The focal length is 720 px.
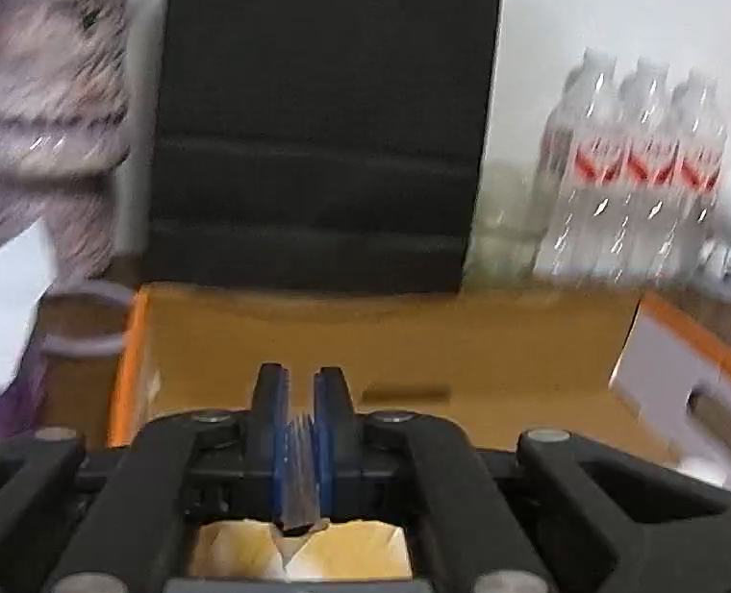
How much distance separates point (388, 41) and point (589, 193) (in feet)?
0.85

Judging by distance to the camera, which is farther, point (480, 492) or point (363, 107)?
point (363, 107)

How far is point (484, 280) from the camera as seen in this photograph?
2.187ft

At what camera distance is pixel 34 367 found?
1.180 feet

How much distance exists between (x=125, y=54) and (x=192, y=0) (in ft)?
0.40

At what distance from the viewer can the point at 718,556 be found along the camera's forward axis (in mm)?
65

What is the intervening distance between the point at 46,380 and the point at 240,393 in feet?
0.40

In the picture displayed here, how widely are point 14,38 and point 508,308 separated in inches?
15.22

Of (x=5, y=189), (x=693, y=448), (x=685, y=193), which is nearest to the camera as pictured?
(x=693, y=448)

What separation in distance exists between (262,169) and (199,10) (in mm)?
128

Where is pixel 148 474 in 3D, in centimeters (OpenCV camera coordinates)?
(-2.6, 2.3, 8.4)

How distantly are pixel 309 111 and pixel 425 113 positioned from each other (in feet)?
0.29

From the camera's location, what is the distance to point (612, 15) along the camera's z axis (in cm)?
64.0

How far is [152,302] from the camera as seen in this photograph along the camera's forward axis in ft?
1.28

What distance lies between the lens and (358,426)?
0.363 ft

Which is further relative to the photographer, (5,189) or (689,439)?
(5,189)

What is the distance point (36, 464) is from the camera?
3.27 inches

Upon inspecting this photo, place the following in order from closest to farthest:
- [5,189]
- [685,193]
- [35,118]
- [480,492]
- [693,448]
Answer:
[480,492], [693,448], [35,118], [5,189], [685,193]

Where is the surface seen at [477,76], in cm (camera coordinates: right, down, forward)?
(8.7, -16.5, 52.4)

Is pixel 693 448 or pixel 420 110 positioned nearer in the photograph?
pixel 693 448

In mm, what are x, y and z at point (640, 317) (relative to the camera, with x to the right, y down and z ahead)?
(188, 18, 467)

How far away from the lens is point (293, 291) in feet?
1.84

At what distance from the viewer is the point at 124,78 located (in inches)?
20.67
